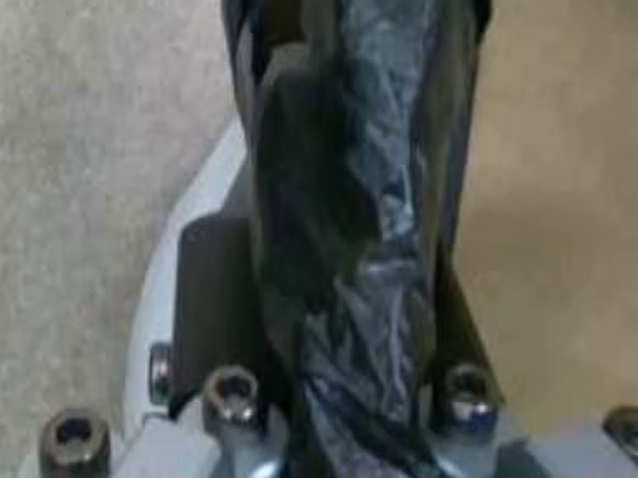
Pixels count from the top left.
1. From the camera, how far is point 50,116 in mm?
Depth: 316 mm.
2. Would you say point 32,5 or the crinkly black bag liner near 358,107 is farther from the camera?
Point 32,5 is further away.
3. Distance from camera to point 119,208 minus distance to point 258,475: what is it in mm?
247 mm more distance.
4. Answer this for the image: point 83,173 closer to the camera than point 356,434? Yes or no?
no
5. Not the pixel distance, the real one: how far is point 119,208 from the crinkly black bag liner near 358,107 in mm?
Approximately 262 mm.
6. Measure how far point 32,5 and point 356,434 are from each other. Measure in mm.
~264 mm
